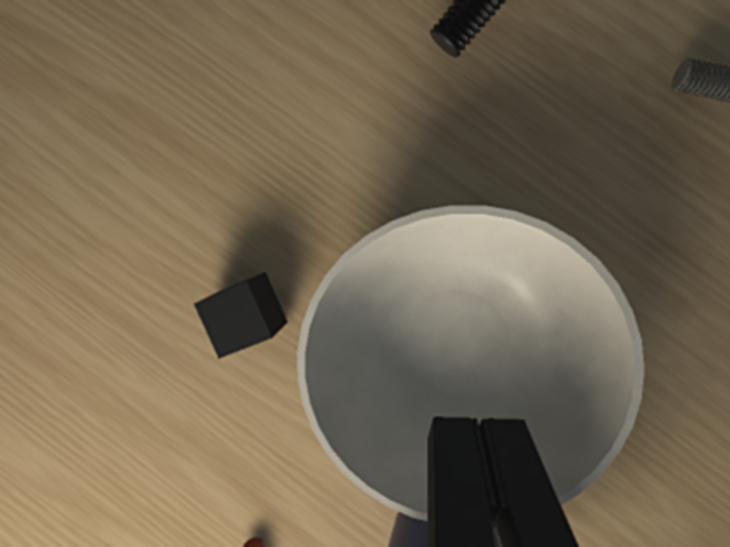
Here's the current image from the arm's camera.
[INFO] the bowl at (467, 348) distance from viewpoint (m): 0.227
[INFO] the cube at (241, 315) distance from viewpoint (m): 0.211
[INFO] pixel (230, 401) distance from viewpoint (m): 0.248
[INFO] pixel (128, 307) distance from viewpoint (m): 0.246
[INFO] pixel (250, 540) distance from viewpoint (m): 0.256
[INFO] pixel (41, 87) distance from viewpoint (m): 0.232
